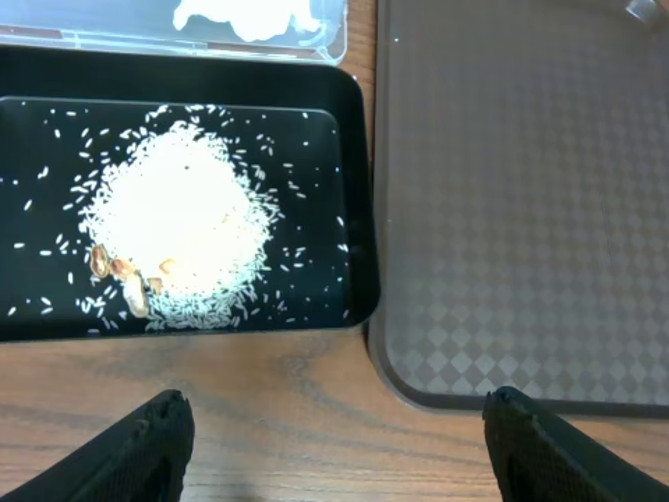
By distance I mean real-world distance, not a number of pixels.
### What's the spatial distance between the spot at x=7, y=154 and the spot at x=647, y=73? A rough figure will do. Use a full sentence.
The spot at x=7, y=154 and the spot at x=647, y=73 are 55 centimeters apart.

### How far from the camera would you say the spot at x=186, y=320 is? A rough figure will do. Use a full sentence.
The distance between the lens and the spot at x=186, y=320 is 29 centimeters.

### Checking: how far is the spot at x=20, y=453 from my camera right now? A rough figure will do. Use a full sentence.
In camera coordinates, the spot at x=20, y=453 has a depth of 26 centimeters.

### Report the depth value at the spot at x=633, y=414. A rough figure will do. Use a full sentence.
Measured from the camera, the spot at x=633, y=414 is 32 centimeters away.

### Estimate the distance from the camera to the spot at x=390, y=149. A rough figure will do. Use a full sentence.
The spot at x=390, y=149 sits 35 centimeters from the camera.

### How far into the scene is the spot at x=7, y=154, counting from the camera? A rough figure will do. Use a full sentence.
The spot at x=7, y=154 appears at a camera distance of 30 centimeters.

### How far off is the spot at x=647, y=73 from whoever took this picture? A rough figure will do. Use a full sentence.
The distance between the camera and the spot at x=647, y=73 comes out to 43 centimeters.

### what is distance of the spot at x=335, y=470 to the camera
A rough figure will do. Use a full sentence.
The camera is separated from the spot at x=335, y=470 by 28 centimeters.

